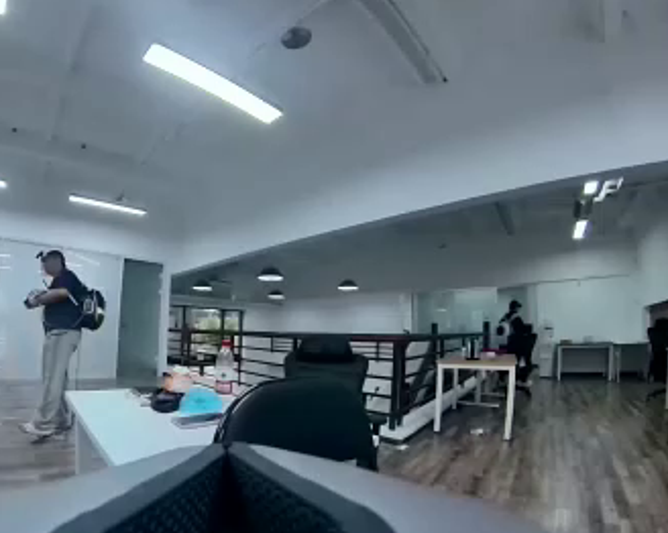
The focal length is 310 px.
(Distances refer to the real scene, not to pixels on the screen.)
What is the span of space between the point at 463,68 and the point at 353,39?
1.112 metres

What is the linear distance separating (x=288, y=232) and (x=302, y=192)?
0.557 m

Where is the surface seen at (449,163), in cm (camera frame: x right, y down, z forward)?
(110.5, -95.4, 297.7)

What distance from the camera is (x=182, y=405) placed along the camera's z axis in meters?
0.840

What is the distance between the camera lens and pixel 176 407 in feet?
2.726

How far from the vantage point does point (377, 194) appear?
11.102 ft

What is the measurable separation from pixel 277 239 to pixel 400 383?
2.367 metres

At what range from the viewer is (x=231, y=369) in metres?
1.022

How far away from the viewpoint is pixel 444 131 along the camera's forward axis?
9.893 ft

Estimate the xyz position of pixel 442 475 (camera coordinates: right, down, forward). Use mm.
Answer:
(900, 1488, 2081)

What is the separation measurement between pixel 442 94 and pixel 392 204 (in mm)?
1225

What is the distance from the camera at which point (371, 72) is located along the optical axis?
3.054 m

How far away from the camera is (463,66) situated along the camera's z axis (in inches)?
114.68

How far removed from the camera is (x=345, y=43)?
106.68 inches

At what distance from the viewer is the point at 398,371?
2986 mm

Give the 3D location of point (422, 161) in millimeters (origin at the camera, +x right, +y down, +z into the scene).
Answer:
(897, -1021, 3130)
